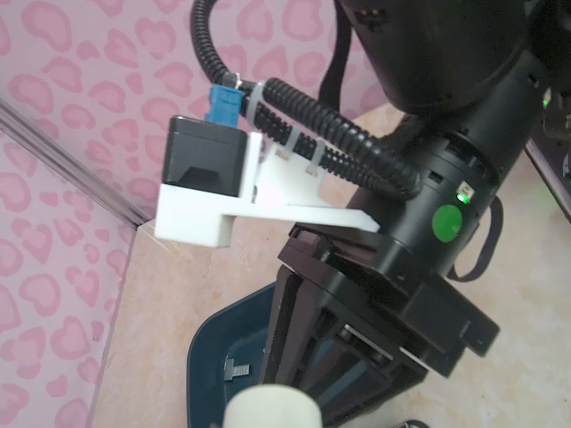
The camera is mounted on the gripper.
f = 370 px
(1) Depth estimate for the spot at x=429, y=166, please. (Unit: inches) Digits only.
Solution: 6.6
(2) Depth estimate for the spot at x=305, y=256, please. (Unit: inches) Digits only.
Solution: 7.0
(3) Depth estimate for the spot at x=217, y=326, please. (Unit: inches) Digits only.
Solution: 19.1
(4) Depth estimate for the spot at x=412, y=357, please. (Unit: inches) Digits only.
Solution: 6.8
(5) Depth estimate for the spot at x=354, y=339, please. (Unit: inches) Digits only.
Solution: 6.4
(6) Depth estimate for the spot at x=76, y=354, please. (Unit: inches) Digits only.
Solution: 24.9
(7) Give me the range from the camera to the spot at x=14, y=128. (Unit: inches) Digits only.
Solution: 26.1
